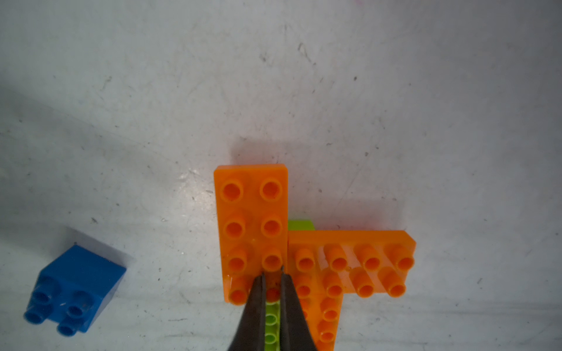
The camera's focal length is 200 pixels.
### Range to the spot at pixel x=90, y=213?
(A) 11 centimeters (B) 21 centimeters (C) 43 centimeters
A

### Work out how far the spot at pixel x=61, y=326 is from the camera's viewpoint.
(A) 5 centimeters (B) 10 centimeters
B

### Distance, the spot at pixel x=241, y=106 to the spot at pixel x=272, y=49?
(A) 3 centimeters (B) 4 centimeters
A

